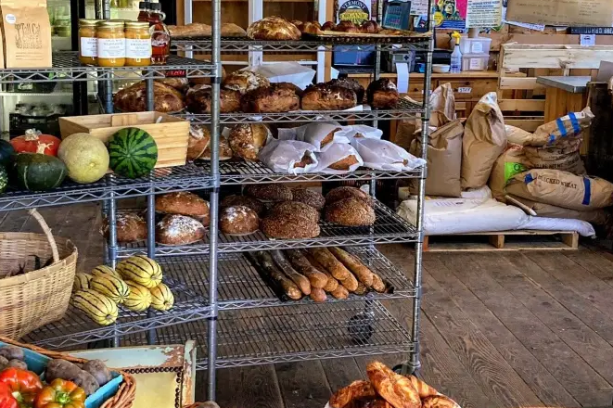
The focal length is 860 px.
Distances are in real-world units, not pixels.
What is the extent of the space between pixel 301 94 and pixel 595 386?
1804 mm

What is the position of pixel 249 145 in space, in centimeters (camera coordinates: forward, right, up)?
(365, -24, 25)

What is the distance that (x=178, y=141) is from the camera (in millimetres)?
3009

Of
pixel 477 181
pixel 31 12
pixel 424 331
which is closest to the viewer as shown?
pixel 31 12

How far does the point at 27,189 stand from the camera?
261 cm

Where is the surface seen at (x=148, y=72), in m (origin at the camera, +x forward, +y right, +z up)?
(2.91, -0.53, 0.45)

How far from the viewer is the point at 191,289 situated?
11.2 feet

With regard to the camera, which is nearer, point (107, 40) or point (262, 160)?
point (107, 40)

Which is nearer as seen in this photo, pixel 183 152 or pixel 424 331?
pixel 183 152

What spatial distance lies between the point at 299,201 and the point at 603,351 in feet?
5.46

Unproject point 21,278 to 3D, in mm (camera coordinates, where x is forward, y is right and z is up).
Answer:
(2570, -855, -224)

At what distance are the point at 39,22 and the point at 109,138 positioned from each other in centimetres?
45

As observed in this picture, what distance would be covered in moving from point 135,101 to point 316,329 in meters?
1.43

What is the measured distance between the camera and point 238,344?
13.3 feet

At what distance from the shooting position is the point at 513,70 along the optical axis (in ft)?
26.5

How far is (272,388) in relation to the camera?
377 centimetres

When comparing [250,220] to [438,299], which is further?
[438,299]

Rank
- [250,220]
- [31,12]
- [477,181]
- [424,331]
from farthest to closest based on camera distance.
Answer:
1. [477,181]
2. [424,331]
3. [250,220]
4. [31,12]

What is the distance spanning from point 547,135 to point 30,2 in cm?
400

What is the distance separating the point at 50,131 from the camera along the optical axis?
8010 millimetres

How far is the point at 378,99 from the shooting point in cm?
370

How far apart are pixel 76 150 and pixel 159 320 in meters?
0.74

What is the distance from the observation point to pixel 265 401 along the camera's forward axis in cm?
365
